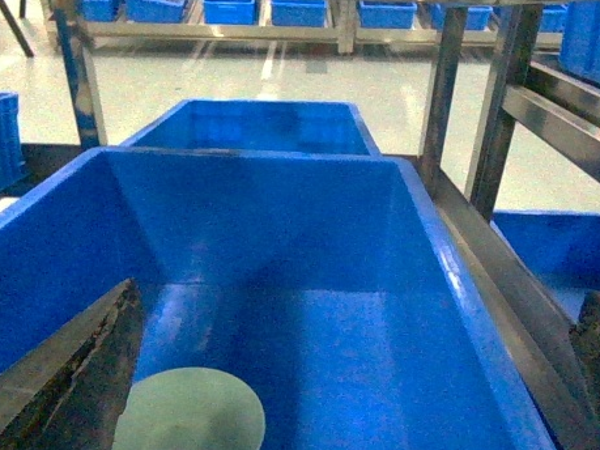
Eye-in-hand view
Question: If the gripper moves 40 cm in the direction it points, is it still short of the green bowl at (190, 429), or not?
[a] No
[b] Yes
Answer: a

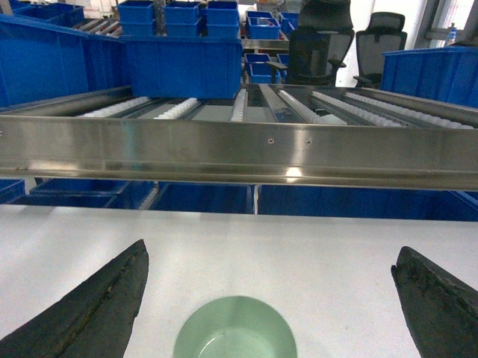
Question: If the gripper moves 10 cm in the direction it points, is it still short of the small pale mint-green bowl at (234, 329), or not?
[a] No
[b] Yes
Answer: b

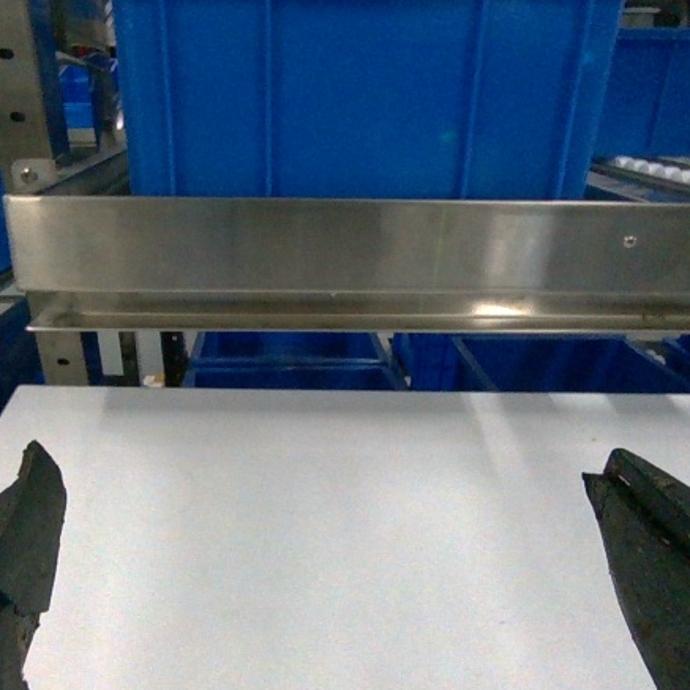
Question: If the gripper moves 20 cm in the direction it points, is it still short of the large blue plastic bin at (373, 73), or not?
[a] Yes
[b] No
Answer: a

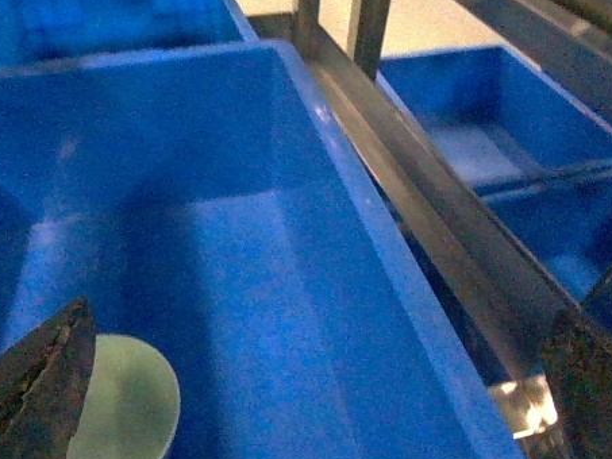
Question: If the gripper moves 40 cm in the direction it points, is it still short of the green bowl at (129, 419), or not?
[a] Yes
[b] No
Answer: b

